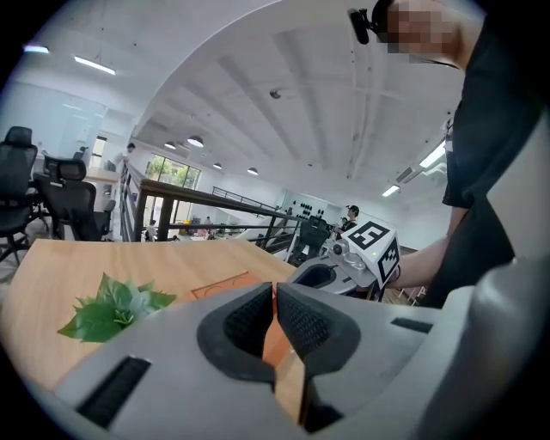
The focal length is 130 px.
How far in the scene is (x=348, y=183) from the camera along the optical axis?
503.3 centimetres

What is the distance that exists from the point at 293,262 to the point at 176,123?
6156 millimetres

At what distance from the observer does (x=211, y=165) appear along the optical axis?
639.3cm

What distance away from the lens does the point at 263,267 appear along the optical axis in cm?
71.3

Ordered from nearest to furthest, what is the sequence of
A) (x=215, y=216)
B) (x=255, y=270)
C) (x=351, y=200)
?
(x=255, y=270) → (x=351, y=200) → (x=215, y=216)

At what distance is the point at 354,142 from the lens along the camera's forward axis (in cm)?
274.9

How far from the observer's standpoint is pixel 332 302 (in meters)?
0.064

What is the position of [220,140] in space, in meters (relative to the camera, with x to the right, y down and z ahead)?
(-2.339, -3.517, 4.901)

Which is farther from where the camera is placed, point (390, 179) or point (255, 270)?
point (390, 179)

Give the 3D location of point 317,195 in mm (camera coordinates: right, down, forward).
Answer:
(1931, -1140, 5570)

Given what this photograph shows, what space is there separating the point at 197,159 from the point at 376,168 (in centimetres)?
789.8

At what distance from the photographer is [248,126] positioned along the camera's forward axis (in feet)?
12.890

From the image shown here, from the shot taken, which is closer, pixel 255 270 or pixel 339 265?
pixel 339 265

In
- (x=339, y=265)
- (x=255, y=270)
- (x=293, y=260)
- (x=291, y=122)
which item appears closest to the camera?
(x=339, y=265)

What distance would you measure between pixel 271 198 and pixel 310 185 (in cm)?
202.0

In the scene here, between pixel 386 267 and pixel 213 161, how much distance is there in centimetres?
767.8

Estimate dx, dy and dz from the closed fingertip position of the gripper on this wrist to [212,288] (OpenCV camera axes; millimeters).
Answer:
(-183, 139, 216)

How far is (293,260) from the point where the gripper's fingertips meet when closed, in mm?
2640

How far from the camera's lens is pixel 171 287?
324 millimetres

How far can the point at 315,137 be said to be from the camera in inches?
137.42

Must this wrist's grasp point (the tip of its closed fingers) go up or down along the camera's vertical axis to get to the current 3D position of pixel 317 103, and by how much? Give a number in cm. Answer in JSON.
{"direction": "up", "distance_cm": 267.9}

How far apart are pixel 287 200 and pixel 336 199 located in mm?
2289

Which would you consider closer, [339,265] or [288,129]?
[339,265]

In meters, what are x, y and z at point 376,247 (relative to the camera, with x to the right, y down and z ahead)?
(0.142, 0.036, 0.151)

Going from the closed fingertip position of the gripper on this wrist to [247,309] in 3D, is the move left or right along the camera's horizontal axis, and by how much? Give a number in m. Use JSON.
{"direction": "left", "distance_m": 0.025}

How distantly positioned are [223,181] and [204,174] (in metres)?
1.168

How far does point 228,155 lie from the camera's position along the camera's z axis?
20.204 feet
